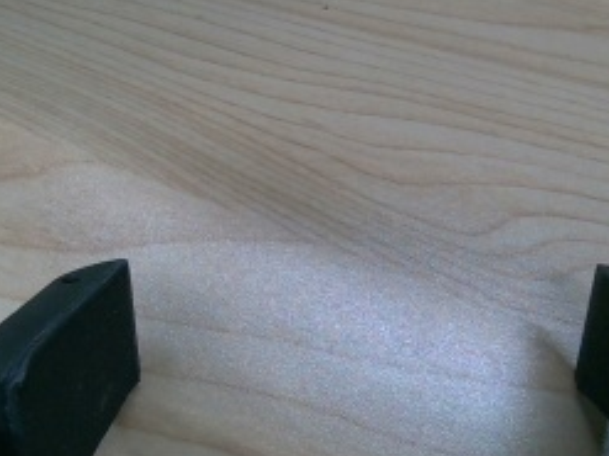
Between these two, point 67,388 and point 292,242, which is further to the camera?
point 292,242

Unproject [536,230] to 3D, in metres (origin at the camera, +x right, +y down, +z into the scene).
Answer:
(0.060, 0.001, 0.138)

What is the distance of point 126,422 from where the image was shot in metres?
0.12

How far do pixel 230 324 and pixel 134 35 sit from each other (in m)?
0.10

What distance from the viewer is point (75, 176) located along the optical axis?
0.15 metres

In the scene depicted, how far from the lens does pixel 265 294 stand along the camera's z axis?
0.426ft

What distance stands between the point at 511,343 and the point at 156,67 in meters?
0.13

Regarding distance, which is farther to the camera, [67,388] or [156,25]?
[156,25]

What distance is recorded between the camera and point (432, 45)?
0.565ft

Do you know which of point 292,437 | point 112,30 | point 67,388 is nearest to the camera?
point 67,388

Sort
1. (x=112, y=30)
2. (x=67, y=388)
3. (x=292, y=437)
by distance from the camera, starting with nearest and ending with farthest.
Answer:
(x=67, y=388)
(x=292, y=437)
(x=112, y=30)

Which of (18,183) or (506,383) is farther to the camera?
(18,183)

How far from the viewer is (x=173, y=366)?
4.76 inches

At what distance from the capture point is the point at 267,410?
0.12 meters

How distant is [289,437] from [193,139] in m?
0.09

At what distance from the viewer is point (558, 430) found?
0.11 metres

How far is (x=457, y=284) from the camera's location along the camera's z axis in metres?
0.13

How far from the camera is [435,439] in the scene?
11.3 cm

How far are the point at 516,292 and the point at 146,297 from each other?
90 millimetres

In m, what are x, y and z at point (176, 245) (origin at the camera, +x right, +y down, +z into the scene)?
(-0.033, 0.004, 0.137)

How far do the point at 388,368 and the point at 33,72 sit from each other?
13.8 centimetres

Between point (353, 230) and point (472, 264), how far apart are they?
0.101ft

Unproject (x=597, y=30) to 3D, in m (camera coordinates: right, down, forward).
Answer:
(0.096, -0.064, 0.175)
